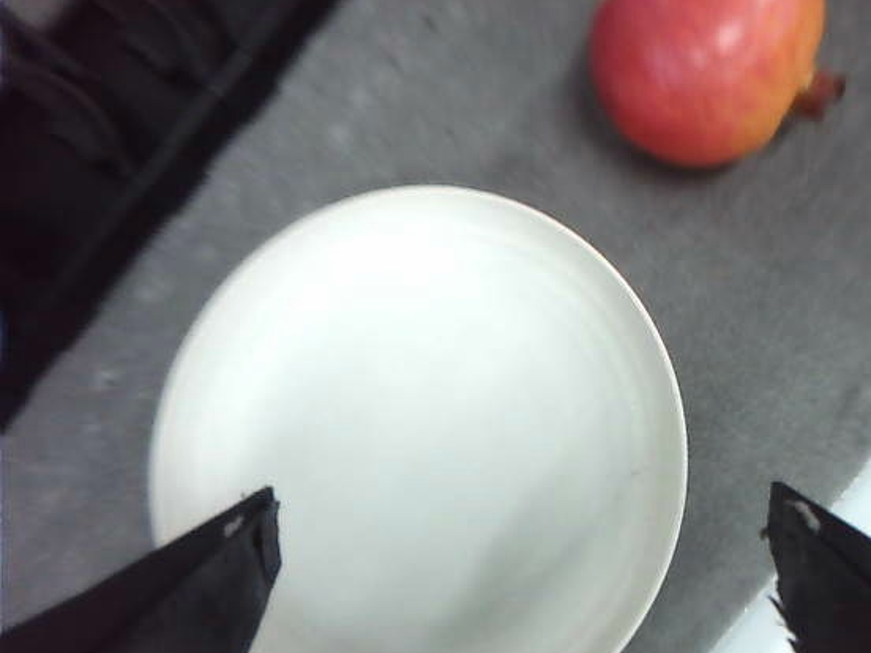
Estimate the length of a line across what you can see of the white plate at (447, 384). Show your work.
Real span ≈ 20.5 cm
Edge pixels: (153, 450), (685, 450)
Span in pixels = 685 − 153 = 532 px
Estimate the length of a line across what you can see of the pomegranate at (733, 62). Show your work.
Real span ≈ 7.6 cm
Edge pixels: (592, 62), (814, 62)
Span in pixels = 814 − 592 = 222 px
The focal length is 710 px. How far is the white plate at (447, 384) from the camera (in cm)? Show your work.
Distance from the camera = focal length × real span / span in pixels = 710 × 20.5 / 532 = 27.4 cm
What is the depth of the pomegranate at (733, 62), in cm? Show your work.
Distance from the camera = focal length × real span / span in pixels = 710 × 7.6 / 222 = 24.3 cm
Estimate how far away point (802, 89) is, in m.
0.254
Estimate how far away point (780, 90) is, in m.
0.245
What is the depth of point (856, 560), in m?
0.098
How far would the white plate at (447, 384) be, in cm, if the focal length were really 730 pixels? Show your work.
Distance from the camera = focal length × real span / span in pixels = 730 × 20.5 / 532 = 28.1 cm
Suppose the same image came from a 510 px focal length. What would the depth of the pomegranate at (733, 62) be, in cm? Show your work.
Distance from the camera = focal length × real span / span in pixels = 510 × 7.6 / 222 = 17.5 cm
